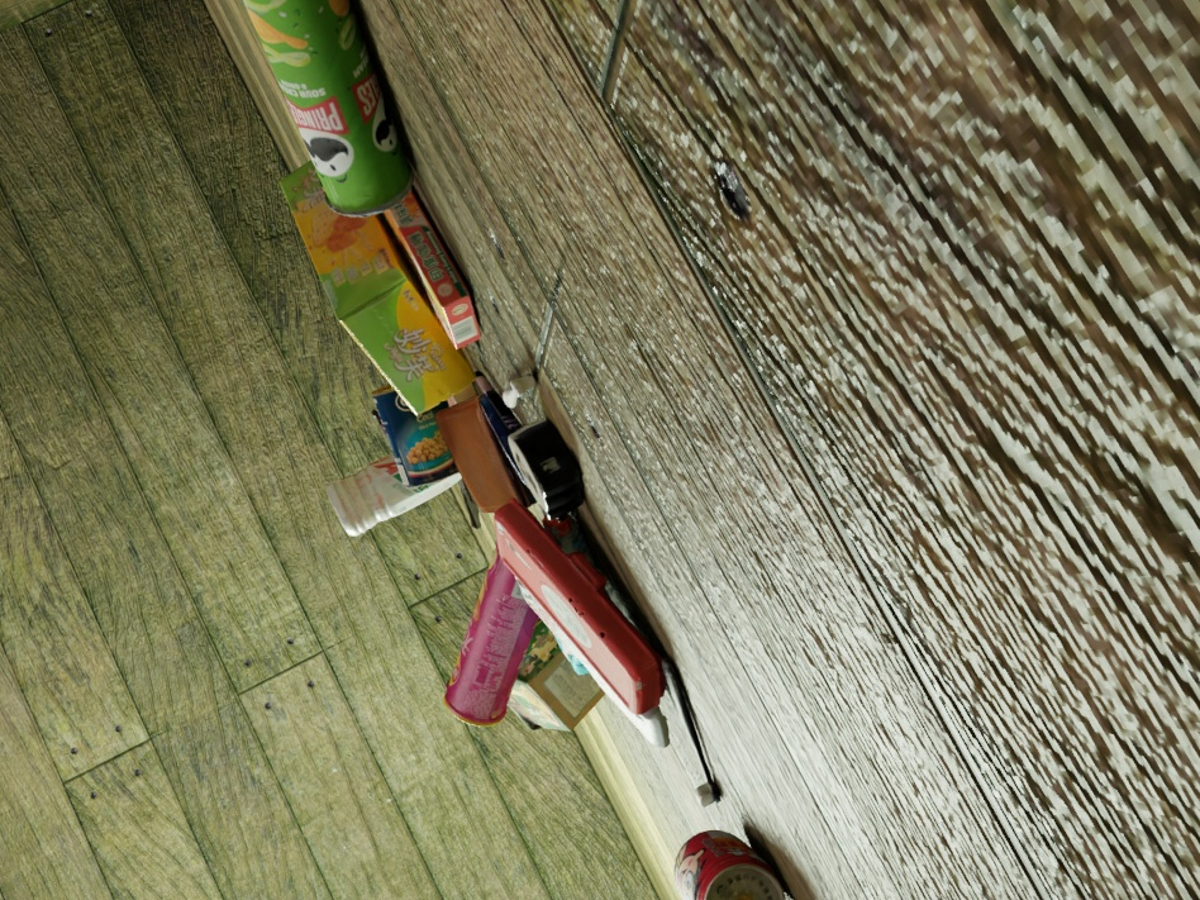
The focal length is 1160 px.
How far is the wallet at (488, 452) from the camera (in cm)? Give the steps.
Edges: (463, 400), (496, 511)
Real span across the line of sight ≈ 11.7 cm
Span in the image = √((496 − 463)² + (511 − 400)²) = 116 px
Distance = focal length × real span ÷ span in the image = 1160 × 11.7 ÷ 116 = 117.0 cm
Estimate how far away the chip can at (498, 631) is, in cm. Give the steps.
Edges: (513, 574), (462, 720)
Real span across the line of sight ≈ 16.3 cm
Span in the image = √((513 − 462)² + (720 − 574)²) = 155 px
Distance = focal length × real span ÷ span in the image = 1160 × 16.3 ÷ 155 = 122.0 cm
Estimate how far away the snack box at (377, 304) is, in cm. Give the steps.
Edges: (299, 167), (440, 403)
Real span across the line of sight ≈ 25.2 cm
Span in the image = √((440 − 299)² + (403 − 167)²) = 275 px
Distance = focal length × real span ÷ span in the image = 1160 × 25.2 ÷ 275 = 106.3 cm
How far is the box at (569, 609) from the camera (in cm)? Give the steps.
Edges: (495, 511), (667, 733)
Real span across the line of sight ≈ 23.0 cm
Span in the image = √((667 − 495)² + (733 − 511)²) = 281 px
Distance = focal length × real span ÷ span in the image = 1160 × 23.0 ÷ 281 = 94.9 cm
